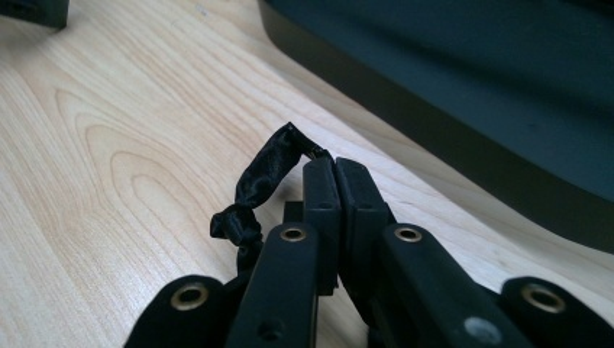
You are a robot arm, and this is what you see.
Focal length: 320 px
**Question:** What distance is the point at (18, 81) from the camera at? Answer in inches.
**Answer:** Maybe 8.0 in.

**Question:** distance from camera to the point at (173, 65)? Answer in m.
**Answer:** Somewhere near 0.198 m.

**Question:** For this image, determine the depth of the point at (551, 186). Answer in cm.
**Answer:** Somewhere near 10.9 cm.

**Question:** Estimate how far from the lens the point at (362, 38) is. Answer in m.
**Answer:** Approximately 0.191 m.

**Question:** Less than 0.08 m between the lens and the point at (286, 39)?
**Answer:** no

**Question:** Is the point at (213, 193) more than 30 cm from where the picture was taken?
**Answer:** no

